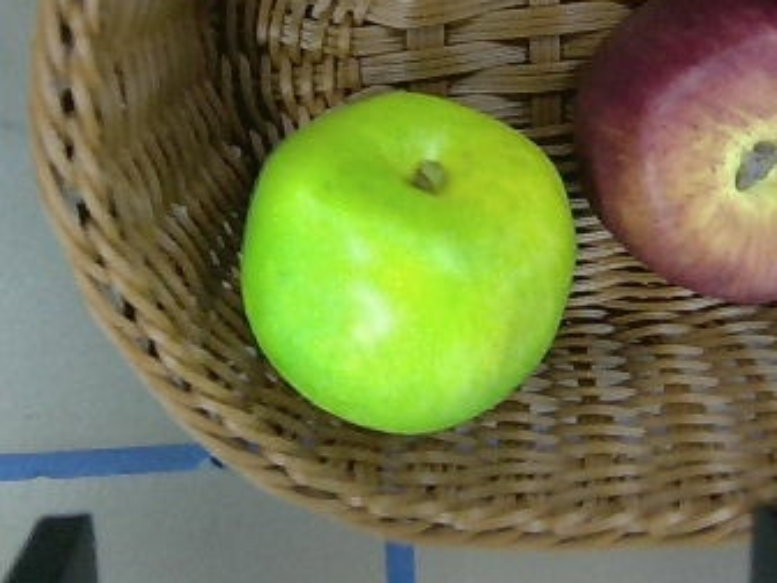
- how much further does the gripper need to advance to be level with the red apple at x=741, y=126
[a] 8.4 centimeters
[b] 14.4 centimeters
- [a]
- Would you say the end effector should go up or down, in its camera view, to point directly at the green apple at x=408, y=253?
[a] up
[b] down
- [a]
- Robot, how far forward along the tool axis is the green apple at x=408, y=253 from your fingertips?
[a] 8.8 centimeters
[b] 18.8 centimeters
- [a]
- Is the red apple at x=741, y=126 left or right of the gripper, and by how much?
[a] left by 7.7 centimeters
[b] right by 7.7 centimeters
- [b]
